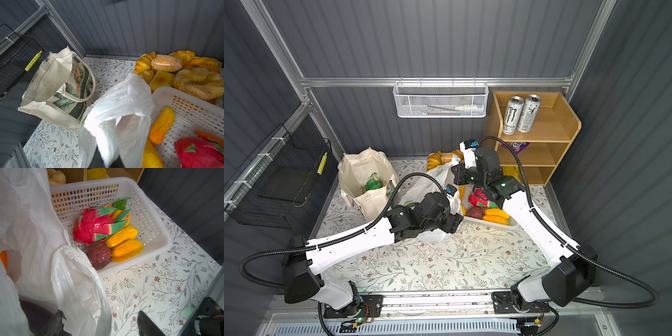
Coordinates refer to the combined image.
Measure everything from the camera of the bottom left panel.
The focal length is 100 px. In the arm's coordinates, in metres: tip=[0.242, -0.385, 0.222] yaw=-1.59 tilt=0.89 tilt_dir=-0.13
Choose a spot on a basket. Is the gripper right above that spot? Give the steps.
Basket: pixel (169, 241)
Where the gripper would land: (87, 311)
Error right in the picture ≈ 0.200 m
Error up in the picture ≈ 0.152 m
Picture right, in the arm's axes = (cos(yaw), sin(yaw)) = (cos(-1.59), sin(-1.59)) = (-0.019, -1.000)
Picture up, in the arm's axes = (-sin(yaw), cos(yaw)) = (1.000, -0.019)
Move = error right × picture right + error up × picture up = 0.200 × (-0.019, -1.000) + 0.152 × (1.000, -0.019) = (0.148, -0.203) m
Target = tip + move = (0.242, -0.385) + (0.148, -0.203) = (0.390, -0.588) m
Distance to move = √(0.148² + (-0.203)²) = 0.251 m
Lined up (within 0.02 m)? 0.251 ≥ 0.02, so no
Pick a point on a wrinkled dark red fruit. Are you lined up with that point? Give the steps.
Wrinkled dark red fruit: pixel (99, 255)
Where the gripper would land: (87, 311)
Error right in the picture ≈ 0.022 m
Error up in the picture ≈ 0.122 m
Picture right, in the arm's axes = (cos(yaw), sin(yaw)) = (cos(-1.59), sin(-1.59)) = (-0.019, -1.000)
Picture up, in the arm's axes = (-sin(yaw), cos(yaw)) = (1.000, -0.019)
Move = error right × picture right + error up × picture up = 0.022 × (-0.019, -1.000) + 0.122 × (1.000, -0.019) = (0.122, -0.024) m
Target = tip + move = (0.242, -0.385) + (0.122, -0.024) = (0.364, -0.409) m
Distance to move = √(0.122² + (-0.024)²) = 0.124 m
Lined up (within 0.02 m)? 0.124 ≥ 0.02, so no
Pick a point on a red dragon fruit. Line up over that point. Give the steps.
Red dragon fruit: pixel (91, 228)
Where the gripper would land: (87, 311)
Error right in the picture ≈ 0.000 m
Error up in the picture ≈ 0.190 m
Picture right, in the arm's axes = (cos(yaw), sin(yaw)) = (cos(-1.59), sin(-1.59)) = (-0.019, -1.000)
Picture up, in the arm's axes = (-sin(yaw), cos(yaw)) = (1.000, -0.019)
Move = error right × picture right + error up × picture up = 0.000 × (-0.019, -1.000) + 0.190 × (1.000, -0.019) = (0.190, -0.004) m
Target = tip + move = (0.242, -0.385) + (0.190, -0.004) = (0.432, -0.389) m
Distance to move = √(0.190² + (-0.004)²) = 0.190 m
Lined up before moving (within 0.02 m)? 0.190 ≥ 0.02, so no
